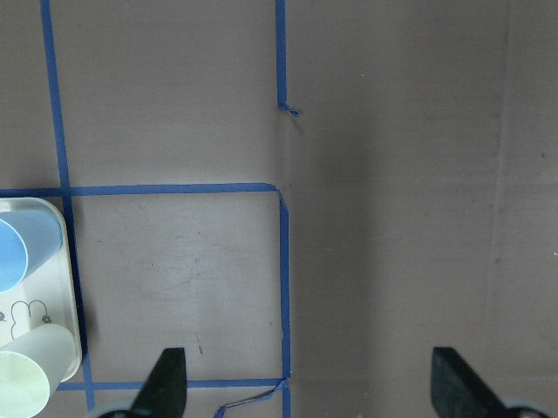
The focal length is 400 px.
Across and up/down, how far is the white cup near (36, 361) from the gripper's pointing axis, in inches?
Go 10.0 inches left and 4.6 inches down.
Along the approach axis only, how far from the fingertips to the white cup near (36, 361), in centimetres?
Estimated 22.1 centimetres.
